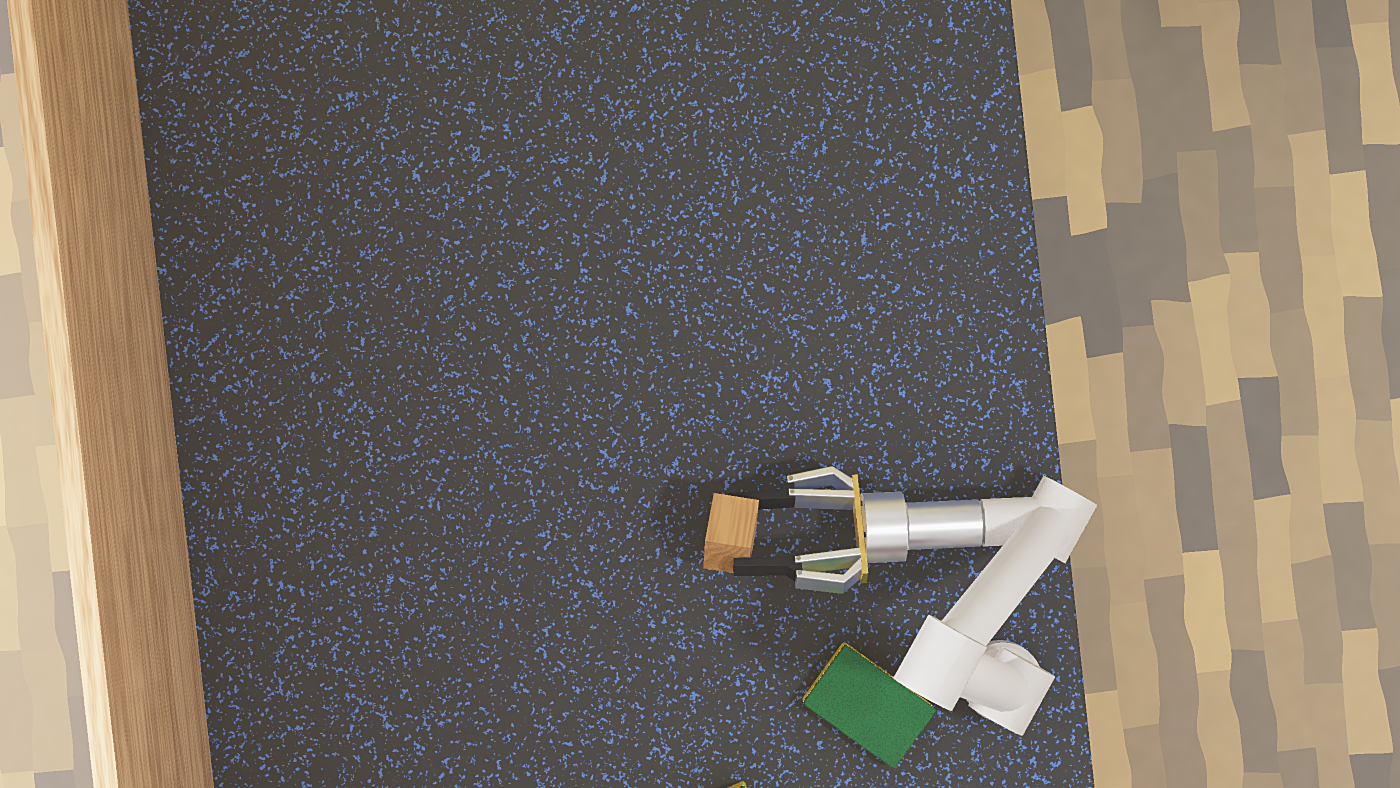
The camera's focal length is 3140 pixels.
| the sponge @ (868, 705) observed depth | 10.0 feet |
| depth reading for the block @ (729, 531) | 9.7 feet |
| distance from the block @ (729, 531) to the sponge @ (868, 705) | 0.8 feet |
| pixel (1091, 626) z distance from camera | 12.1 feet |
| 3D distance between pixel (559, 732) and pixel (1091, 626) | 2.8 feet |
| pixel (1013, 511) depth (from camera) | 9.8 feet |
